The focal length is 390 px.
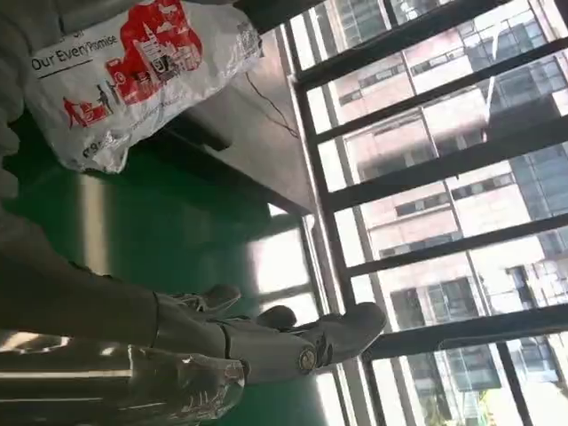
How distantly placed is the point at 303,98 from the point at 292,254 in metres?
3.291

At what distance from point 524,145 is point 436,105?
0.777m

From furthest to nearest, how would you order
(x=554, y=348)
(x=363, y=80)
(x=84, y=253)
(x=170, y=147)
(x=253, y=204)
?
(x=363, y=80), (x=554, y=348), (x=253, y=204), (x=170, y=147), (x=84, y=253)

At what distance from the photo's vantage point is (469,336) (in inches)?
108.42

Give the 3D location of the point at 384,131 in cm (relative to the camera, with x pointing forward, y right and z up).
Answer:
(345.4, 90.2, 72.7)

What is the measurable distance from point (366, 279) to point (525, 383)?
4.365ft

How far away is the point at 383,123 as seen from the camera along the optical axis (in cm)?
347.7

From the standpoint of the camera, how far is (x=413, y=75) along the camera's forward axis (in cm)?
345.4

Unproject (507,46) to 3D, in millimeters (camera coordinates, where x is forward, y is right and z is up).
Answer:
(3124, 1818, 1356)

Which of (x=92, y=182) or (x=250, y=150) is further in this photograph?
(x=250, y=150)

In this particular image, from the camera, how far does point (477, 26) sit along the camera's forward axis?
10.763ft

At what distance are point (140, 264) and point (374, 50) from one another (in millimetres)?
3618

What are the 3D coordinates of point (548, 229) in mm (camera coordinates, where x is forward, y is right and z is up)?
(2726, 1880, -118)

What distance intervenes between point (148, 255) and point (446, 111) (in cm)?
330.8

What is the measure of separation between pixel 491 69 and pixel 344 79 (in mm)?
1273

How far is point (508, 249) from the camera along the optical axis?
284.1 centimetres

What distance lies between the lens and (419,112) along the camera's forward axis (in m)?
3.350

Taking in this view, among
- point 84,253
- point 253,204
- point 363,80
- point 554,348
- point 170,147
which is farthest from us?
point 363,80

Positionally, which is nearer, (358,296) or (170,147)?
(170,147)

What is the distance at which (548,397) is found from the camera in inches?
102.98

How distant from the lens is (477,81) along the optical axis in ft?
10.311

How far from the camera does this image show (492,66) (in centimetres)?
310.6
